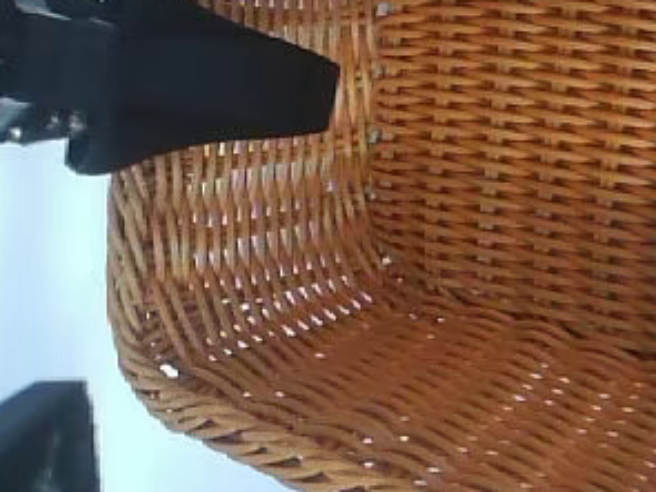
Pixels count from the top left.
depth reading for the spot at (85, 210): 49.0 centimeters.
distance from camera to the spot at (545, 386): 30.0 centimeters.
the spot at (581, 232) distance from lens: 31.1 centimeters.
the spot at (445, 281) depth from viewpoint: 34.9 centimeters.
camera range gap the spot at (83, 366) over the spot at (545, 335): 17.9 centimeters.
